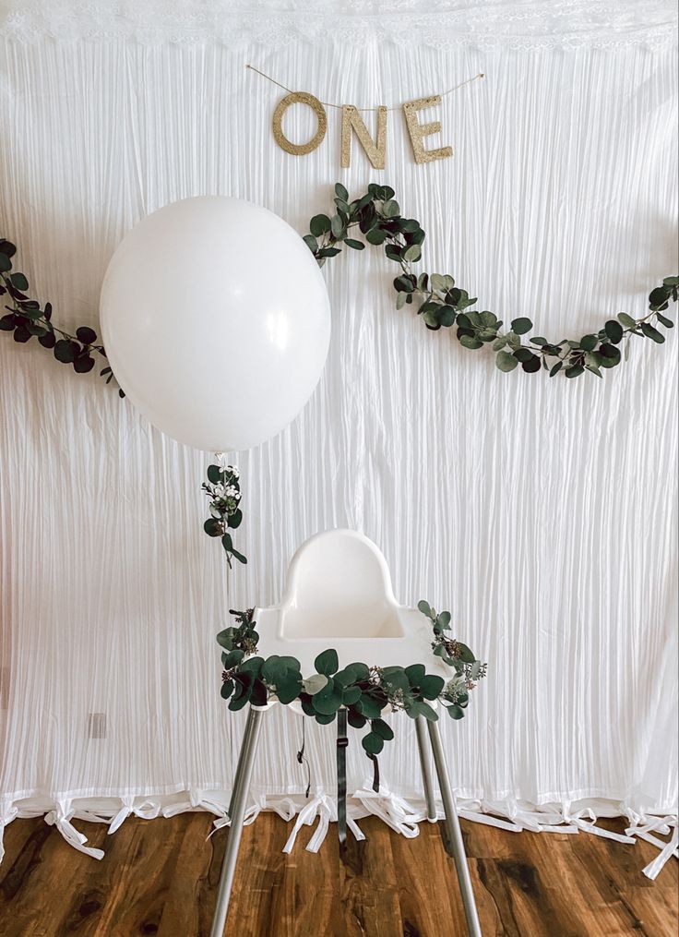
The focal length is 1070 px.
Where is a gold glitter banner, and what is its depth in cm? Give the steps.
Position in the image: (360, 125)
Edge pixels: (271, 119), (440, 130)
Size in pixels = √((440 - 271)² + (130 - 119)²) = 169 px
True size ≈ 50.7 cm
Distance from the camera = focal length · true size / size in pixels = 1070 · 50.7 / 169 = 321.0 cm
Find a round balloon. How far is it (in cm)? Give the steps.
Position in the image: (214, 321)
Edge pixels: (190, 199), (241, 447)
Size in pixels = √((241 - 190)² + (447 - 199)²) = 253 px
True size ≈ 62.3 cm
Distance from the camera = focal length · true size / size in pixels = 1070 · 62.3 / 253 = 263.5 cm
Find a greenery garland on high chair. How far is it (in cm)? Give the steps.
Position in the image: (349, 681)
Edge pixels: (223, 674), (474, 687)
Size in pixels = √((474 - 223)² + (687 - 674)²) = 251 px
True size ≈ 61.7 cm
Distance from the camera = focal length · true size / size in pixels = 1070 · 61.7 / 251 = 263.0 cm
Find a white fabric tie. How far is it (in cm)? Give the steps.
Position in the image: (70, 829)
Edge pixels: (54, 809), (96, 858)
Size in pixels = √((96 - 54)² + (858 - 809)²) = 65 px
True size ≈ 20.1 cm
Distance from the camera = focal length · true size / size in pixels = 1070 · 20.1 / 65 = 330.9 cm
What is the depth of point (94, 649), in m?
3.384
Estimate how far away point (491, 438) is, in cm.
335.6
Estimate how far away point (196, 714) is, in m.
3.390
